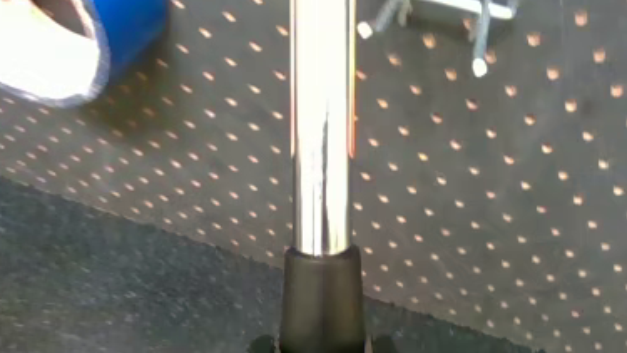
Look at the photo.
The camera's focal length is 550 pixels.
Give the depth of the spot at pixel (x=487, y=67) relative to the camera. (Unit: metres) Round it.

It's about 0.23 m away.

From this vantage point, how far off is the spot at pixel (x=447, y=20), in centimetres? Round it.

Looks like 22 cm.

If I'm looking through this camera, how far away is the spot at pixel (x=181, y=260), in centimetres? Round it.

Estimated at 39 cm.

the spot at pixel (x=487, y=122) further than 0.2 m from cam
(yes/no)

yes

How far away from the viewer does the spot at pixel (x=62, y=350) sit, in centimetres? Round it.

Looks like 35 cm.

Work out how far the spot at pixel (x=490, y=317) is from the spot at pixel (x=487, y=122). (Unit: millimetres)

Close to 161 mm.

